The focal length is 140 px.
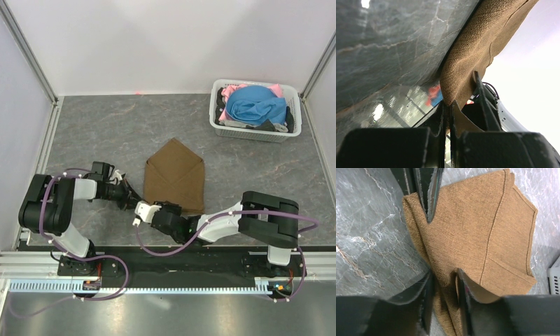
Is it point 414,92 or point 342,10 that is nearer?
point 342,10

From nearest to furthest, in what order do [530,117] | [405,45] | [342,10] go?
[342,10], [405,45], [530,117]

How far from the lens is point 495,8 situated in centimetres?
8.8

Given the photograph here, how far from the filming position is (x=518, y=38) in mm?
700

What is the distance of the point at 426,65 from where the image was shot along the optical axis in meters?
0.089

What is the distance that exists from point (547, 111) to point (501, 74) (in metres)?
0.321

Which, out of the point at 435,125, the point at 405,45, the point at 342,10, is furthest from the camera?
the point at 435,125

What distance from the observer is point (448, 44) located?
93mm

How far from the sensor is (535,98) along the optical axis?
771 millimetres

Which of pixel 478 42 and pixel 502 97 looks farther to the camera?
pixel 502 97

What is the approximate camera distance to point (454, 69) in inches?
4.41

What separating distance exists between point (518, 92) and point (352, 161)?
35.06 inches

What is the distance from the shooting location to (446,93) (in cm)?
12.1

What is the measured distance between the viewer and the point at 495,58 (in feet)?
2.611

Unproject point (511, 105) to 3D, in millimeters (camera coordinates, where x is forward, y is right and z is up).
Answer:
(862, 392, -131)

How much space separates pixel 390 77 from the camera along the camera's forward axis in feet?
0.206

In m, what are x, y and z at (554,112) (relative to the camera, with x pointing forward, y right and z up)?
(0.745, 0.578, -0.154)

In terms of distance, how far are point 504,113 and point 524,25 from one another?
1.492ft

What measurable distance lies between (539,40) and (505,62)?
7.26 inches

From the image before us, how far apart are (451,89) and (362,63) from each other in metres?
0.084

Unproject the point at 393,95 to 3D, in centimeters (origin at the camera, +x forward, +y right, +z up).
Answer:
(8.1, -3.2, -0.7)

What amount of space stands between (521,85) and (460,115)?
802mm
